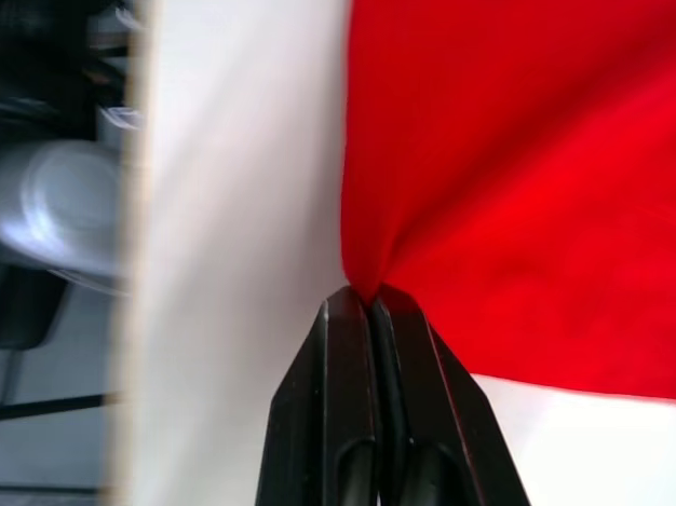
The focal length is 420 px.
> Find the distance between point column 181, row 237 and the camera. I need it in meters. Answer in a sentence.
Point column 181, row 237 has a depth from the camera of 0.12 meters.
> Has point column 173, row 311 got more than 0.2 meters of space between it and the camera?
no
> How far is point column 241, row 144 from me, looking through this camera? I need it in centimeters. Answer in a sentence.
Point column 241, row 144 has a depth from the camera of 13 centimeters.
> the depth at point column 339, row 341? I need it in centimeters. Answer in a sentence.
Point column 339, row 341 has a depth from the camera of 7 centimeters.
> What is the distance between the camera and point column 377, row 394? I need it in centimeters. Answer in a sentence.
Along the camera's viewing axis, point column 377, row 394 is 6 centimeters out.
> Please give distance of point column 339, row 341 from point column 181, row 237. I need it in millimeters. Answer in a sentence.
Point column 181, row 237 lies at a distance from point column 339, row 341 of about 75 millimeters.
